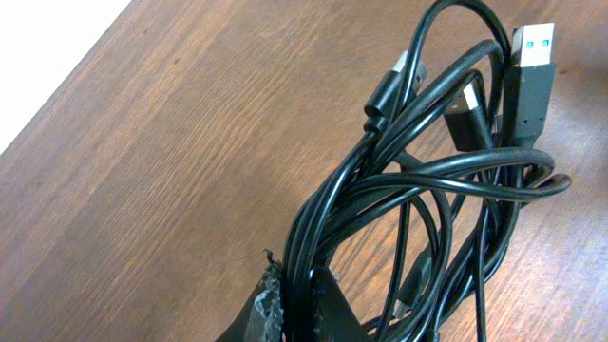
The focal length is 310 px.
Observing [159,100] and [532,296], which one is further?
[159,100]

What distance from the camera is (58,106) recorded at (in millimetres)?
358

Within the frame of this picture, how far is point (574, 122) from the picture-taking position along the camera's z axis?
0.756ft

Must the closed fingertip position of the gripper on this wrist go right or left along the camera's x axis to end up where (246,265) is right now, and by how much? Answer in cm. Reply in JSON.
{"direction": "left", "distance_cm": 4.7}

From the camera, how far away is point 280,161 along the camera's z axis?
275 mm

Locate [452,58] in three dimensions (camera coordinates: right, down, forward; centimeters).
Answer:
(12.8, -9.8, 26.6)

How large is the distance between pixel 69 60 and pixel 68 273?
0.247m

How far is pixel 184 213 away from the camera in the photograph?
0.927 feet

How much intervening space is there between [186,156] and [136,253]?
0.328ft

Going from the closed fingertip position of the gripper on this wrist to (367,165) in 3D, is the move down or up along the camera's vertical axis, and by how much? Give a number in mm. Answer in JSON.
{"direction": "up", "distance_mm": 35}

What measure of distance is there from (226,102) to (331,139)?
0.376 ft

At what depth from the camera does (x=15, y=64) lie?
1.078ft

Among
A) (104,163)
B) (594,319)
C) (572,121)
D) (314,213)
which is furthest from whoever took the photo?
(104,163)

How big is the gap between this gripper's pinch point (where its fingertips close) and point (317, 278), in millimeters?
15

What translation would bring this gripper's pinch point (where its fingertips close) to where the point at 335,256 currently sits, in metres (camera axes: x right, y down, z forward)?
(0.025, 0.032, 0.147)

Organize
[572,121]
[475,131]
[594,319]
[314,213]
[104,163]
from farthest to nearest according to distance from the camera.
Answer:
[104,163] > [572,121] > [594,319] > [475,131] > [314,213]

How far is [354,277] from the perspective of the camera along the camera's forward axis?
23.4 centimetres

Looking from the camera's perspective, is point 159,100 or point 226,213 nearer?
point 226,213

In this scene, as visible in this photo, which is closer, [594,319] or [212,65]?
[594,319]

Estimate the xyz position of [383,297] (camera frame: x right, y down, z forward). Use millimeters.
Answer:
(58, 93, 226)

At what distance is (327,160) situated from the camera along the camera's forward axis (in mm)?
266

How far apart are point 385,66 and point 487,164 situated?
0.692 ft

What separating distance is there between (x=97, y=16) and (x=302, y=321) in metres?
0.439

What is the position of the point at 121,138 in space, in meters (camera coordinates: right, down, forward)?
(-0.194, -0.035, 0.324)

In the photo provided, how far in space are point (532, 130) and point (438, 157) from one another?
13.3 centimetres

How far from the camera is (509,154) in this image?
0.092m

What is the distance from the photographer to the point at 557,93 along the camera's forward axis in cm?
23.9
